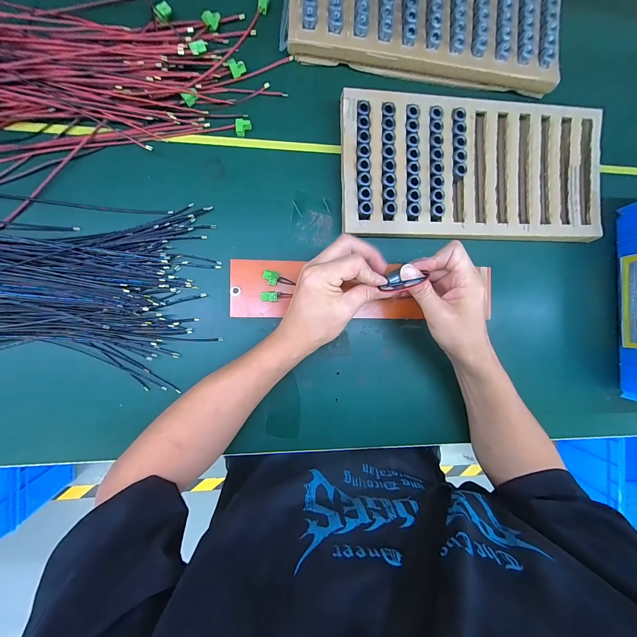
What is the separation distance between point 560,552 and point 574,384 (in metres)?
0.298

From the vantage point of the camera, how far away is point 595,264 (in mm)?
435

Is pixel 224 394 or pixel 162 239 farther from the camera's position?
pixel 162 239

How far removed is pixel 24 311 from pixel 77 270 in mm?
70

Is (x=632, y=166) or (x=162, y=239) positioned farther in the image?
(x=632, y=166)

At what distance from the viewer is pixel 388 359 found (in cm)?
39.9

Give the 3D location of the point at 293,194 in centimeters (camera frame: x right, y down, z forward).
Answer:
(-3.2, -16.2, 37.8)

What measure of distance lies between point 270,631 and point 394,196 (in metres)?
0.409

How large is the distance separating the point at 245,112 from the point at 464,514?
1.654 feet

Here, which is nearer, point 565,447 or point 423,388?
point 423,388

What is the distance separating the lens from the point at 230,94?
0.364m

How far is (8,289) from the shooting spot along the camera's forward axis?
1.017ft

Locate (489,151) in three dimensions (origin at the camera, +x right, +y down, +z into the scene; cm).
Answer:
(22.6, -22.1, 38.3)

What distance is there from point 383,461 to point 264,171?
15.72 inches

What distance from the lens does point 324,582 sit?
197 mm

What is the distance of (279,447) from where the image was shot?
0.376 metres

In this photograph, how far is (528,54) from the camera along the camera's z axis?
0.377 meters

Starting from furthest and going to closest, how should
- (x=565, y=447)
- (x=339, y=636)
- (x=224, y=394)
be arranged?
(x=565, y=447)
(x=224, y=394)
(x=339, y=636)

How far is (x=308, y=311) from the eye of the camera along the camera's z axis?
299 mm

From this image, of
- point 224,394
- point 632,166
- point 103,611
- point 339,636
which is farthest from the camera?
point 632,166

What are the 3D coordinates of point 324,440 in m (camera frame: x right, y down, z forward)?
(0.008, 0.165, 0.390)

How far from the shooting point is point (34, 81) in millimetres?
312

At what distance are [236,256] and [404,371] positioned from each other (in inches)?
10.72
